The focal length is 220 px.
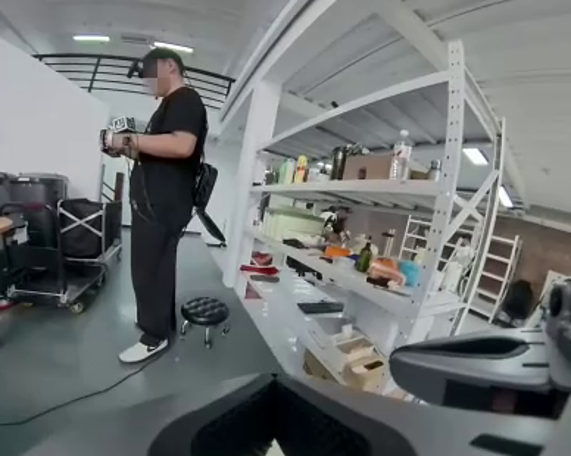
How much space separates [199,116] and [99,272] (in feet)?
5.62

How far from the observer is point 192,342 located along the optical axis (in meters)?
1.27

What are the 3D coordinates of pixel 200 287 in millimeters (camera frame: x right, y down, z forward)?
(-906, 624, 2206)

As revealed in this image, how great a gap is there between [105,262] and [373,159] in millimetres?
2510

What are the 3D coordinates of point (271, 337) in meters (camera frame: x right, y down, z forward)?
(-0.112, 0.919, 1.712)

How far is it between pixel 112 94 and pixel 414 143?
15.526 feet

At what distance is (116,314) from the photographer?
1338mm

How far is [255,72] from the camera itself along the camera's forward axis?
2.40 metres

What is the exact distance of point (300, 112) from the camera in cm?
289.3

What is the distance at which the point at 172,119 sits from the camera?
0.93 metres

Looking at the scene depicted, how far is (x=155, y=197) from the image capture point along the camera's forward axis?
3.165 feet

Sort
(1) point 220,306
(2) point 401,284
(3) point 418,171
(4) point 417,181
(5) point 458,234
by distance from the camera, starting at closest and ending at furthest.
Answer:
(4) point 417,181 → (2) point 401,284 → (3) point 418,171 → (1) point 220,306 → (5) point 458,234

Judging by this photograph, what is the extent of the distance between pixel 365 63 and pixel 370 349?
240.2 centimetres

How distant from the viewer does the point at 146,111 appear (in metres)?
3.49

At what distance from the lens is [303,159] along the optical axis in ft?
4.93

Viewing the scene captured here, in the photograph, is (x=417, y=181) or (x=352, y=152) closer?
(x=417, y=181)

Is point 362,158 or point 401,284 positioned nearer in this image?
point 401,284
